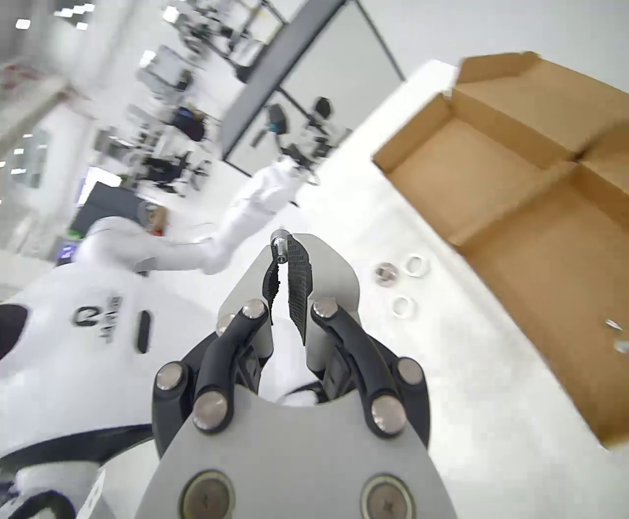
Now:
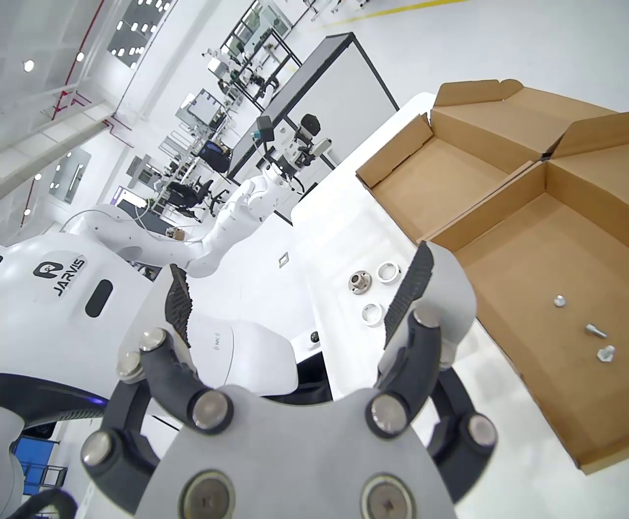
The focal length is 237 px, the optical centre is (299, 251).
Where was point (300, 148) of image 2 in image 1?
[316, 139]
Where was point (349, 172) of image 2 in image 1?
[357, 152]
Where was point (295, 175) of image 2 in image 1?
[310, 166]
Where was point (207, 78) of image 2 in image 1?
[165, 32]
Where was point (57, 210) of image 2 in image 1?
[27, 198]
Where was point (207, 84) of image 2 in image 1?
[167, 38]
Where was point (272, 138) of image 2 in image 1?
[286, 131]
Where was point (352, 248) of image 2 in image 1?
[372, 238]
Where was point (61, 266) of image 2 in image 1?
[99, 309]
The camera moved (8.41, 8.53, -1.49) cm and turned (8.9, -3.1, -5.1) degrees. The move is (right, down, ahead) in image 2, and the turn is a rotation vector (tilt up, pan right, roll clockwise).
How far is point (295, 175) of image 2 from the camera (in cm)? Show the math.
In image 1: (310, 166)
Lens distortion: small
With the camera's turn undone = (310, 166) rotated by (-8.9, 3.1, 5.1) degrees = (328, 207)
Parallax in x = 328 - 295 = 33 px
Pixels from centre = 328 - 299 = 29 px
Depth = (focal length · move right - pixels from centre · move ahead) / parallax = (237 · 8.41 - 29 · (-1.49)) / 33 = (1993.17 - (-43.21)) / 33 = 2036.38 / 33 = 61.7 cm
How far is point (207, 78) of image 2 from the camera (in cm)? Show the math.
In image 1: (165, 32)
Lens distortion: too large to triangulate
Estimated depth ≈ 481.5 cm
